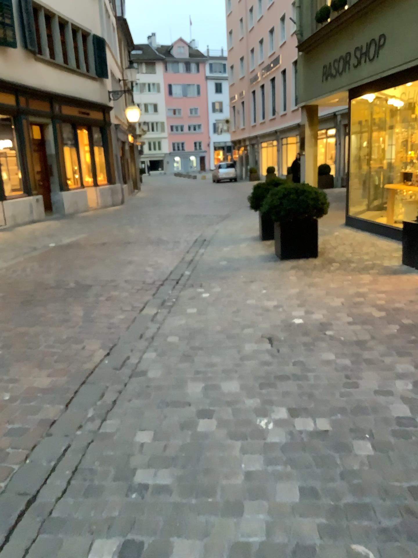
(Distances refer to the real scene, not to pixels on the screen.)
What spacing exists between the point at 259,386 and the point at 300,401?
29 cm

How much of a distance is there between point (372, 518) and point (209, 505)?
60 cm

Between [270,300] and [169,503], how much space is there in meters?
2.69

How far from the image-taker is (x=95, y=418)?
2473 mm

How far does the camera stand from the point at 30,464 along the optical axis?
211 centimetres

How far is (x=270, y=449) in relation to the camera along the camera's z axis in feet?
6.94

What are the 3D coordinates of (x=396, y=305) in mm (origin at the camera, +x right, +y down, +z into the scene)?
(1589, 272, 3926)

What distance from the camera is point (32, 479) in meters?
2.02

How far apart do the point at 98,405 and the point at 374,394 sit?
1526 mm

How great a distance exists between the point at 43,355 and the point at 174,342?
942mm

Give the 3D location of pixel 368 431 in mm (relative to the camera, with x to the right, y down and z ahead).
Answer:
(755, 749, 2195)

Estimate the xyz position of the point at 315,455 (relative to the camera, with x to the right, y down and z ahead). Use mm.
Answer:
(474, 804, 2047)

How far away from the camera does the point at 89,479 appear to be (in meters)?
1.99

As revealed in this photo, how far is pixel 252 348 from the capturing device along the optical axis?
10.8ft

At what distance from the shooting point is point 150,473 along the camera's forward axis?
6.57 feet

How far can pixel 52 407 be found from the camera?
2.60 meters

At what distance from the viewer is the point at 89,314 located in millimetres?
4203

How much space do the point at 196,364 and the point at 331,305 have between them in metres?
1.55
